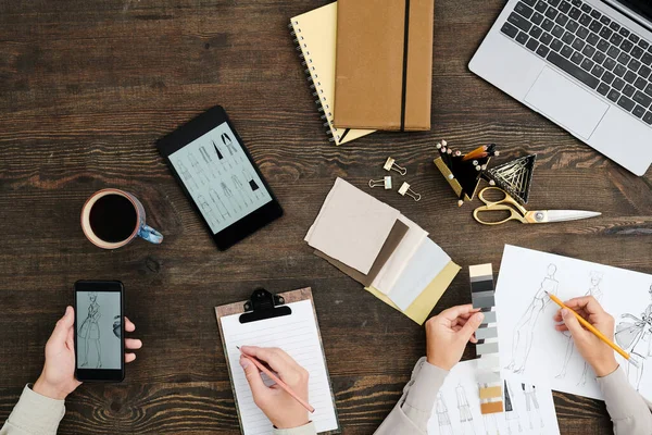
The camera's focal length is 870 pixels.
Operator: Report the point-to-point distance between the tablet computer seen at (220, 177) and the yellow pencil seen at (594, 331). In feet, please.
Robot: 1.9 feet
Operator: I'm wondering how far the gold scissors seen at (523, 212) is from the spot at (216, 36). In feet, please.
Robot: 1.7 feet
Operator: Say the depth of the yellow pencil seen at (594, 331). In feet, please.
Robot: 4.1 feet
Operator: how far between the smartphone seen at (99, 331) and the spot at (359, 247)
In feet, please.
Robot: 1.3 feet
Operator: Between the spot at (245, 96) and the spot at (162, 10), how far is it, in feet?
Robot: 0.6 feet
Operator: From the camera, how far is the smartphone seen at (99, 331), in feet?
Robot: 4.1 feet
